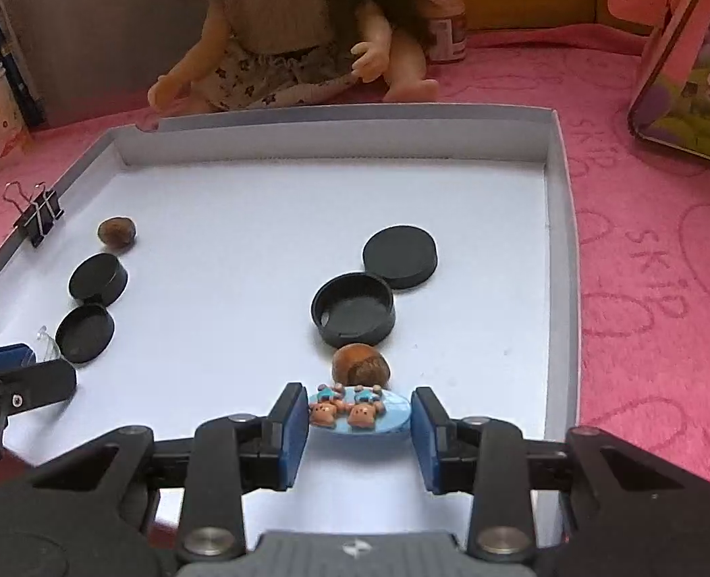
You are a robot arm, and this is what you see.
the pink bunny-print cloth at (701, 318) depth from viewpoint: 7.0in
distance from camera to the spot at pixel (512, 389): 7.0in
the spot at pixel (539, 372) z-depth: 7.0in
